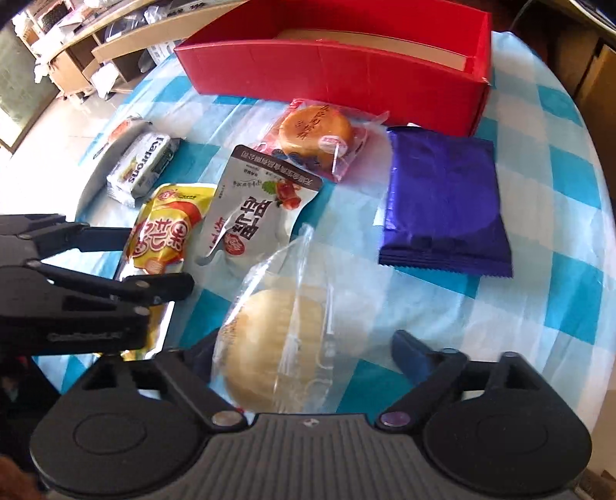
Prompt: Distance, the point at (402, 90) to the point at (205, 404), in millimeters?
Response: 203 millimetres.

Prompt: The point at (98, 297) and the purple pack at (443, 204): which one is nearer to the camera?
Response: The point at (98, 297).

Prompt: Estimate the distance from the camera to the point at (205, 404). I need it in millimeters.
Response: 60 millimetres.

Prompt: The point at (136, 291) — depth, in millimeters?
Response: 123 millimetres.

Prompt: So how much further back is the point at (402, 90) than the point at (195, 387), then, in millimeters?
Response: 94 millimetres.

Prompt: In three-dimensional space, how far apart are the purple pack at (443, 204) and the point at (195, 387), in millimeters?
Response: 145 millimetres.

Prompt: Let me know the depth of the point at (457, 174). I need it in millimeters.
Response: 148 millimetres.

